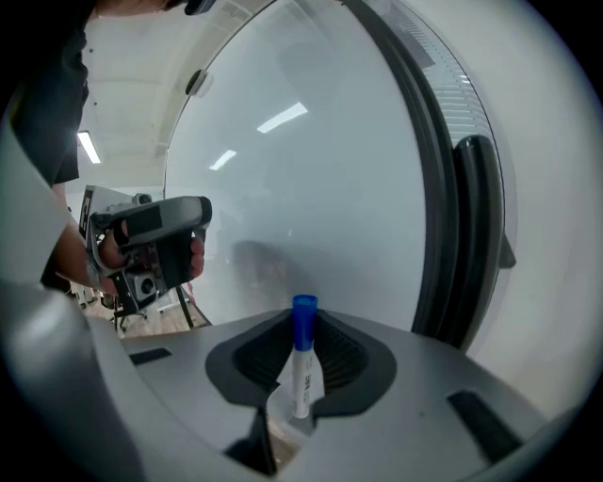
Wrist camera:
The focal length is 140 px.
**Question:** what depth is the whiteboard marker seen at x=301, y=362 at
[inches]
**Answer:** ~3.9 inches

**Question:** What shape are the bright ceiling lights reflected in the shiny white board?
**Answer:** Long, thin strips

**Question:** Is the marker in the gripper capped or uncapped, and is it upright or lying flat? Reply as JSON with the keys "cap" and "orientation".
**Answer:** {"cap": "capped", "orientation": "upright"}

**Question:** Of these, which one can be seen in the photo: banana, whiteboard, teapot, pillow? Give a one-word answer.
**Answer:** Whiteboard

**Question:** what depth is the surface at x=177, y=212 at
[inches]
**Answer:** ~3.3 inches

